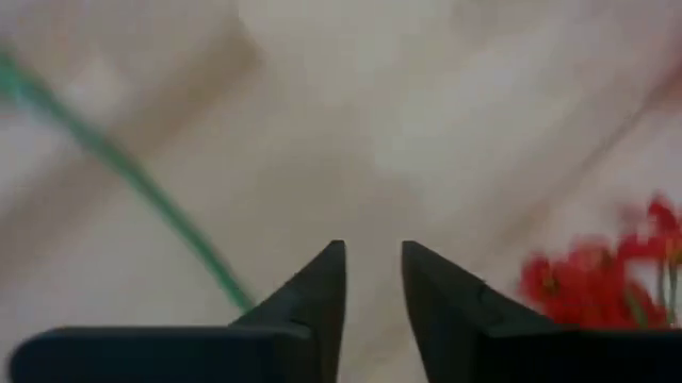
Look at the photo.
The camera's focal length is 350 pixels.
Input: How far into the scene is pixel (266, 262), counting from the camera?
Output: The depth is 5.9 in.
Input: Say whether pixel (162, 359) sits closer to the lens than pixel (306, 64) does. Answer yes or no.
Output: Yes
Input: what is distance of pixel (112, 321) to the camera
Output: That's 5.7 in.
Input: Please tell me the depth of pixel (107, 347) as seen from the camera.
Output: Maybe 1.4 in.
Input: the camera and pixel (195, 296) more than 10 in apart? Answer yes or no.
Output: No
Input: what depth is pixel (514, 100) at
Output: The camera is 6.2 in from pixel (514, 100).
